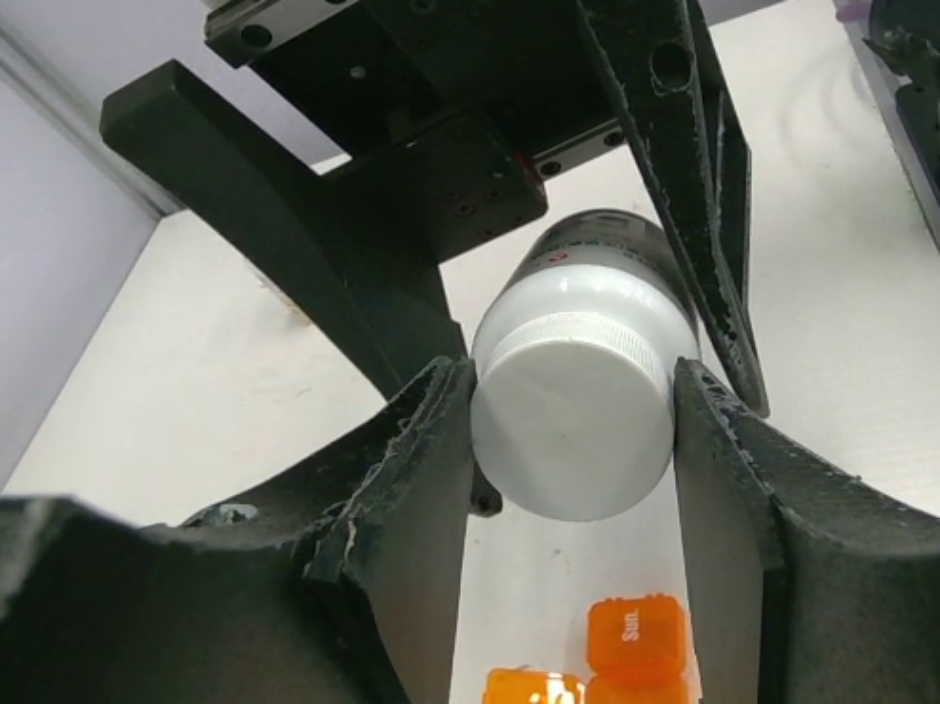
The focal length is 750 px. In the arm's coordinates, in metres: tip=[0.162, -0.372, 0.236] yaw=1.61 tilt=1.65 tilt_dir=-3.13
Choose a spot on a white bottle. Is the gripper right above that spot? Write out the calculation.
White bottle: pixel (585, 333)
Spot straight below the gripper: (575, 379)
Offset right in the picture ≈ 0.008 m
Offset up in the picture ≈ -0.002 m
Picture right, in the arm's axes = (cos(yaw), sin(yaw)) = (cos(1.61), sin(1.61)) = (-0.039, 0.999)
Picture up, in the arm's axes = (-sin(yaw), cos(yaw)) = (-0.999, -0.039)
Move = offset right × picture right + offset up × picture up = 0.008 × (-0.039, 0.999) + (-0.002) × (-0.999, -0.039) = (0.002, 0.008) m
New position = tip + move = (0.162, -0.372) + (0.002, 0.008) = (0.164, -0.364) m
Distance to move = √(0.002² + 0.008²) = 0.008 m
Lined up (within 0.02 m)? 0.008 < 0.02, so yes
